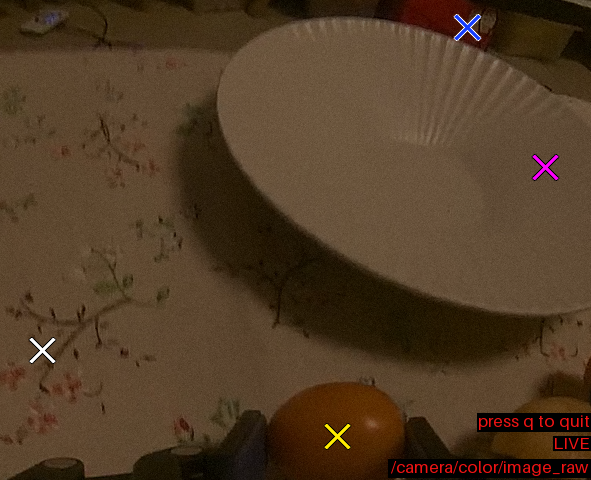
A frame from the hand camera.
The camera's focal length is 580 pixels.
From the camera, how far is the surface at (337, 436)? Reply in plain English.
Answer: That's 14 centimetres.
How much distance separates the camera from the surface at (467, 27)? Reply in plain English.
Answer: That's 115 centimetres.
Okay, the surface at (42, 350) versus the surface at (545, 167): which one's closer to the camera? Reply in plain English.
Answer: Going with the surface at (42, 350).
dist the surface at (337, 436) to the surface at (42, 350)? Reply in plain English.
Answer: Roughly 11 centimetres in a straight line.
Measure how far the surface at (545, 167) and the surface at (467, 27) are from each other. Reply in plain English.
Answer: Close to 98 centimetres.
